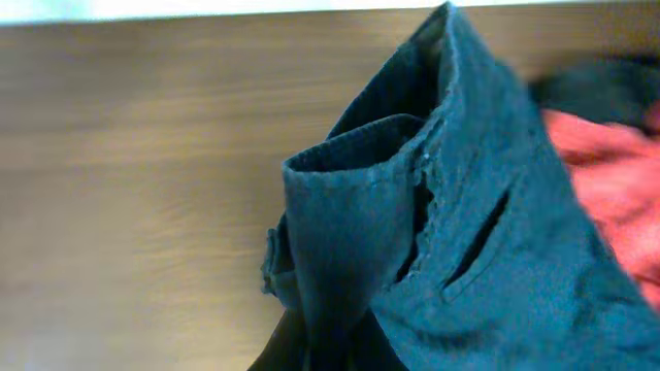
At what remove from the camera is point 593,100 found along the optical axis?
0.320m

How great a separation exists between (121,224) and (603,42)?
52.7 cm

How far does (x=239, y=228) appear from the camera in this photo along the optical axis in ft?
1.042

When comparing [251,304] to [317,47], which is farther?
[317,47]

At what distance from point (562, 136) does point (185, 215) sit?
1.196ft

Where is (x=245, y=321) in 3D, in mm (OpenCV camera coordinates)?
(-74, 125, 306)

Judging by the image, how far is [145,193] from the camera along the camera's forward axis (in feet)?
1.049

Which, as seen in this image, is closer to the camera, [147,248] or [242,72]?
[147,248]

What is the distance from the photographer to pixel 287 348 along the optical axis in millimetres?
63

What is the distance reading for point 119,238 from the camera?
0.314 meters

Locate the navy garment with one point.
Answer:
(443, 206)

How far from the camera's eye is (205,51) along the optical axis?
13.39 inches

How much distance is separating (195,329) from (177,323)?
0.017 metres

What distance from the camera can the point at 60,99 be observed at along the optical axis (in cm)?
33.0

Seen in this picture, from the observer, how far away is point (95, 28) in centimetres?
33.9

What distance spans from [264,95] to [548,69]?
0.973 ft

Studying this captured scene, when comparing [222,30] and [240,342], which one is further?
[222,30]

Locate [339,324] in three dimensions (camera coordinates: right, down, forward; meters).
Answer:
(0.003, 0.030, 0.071)
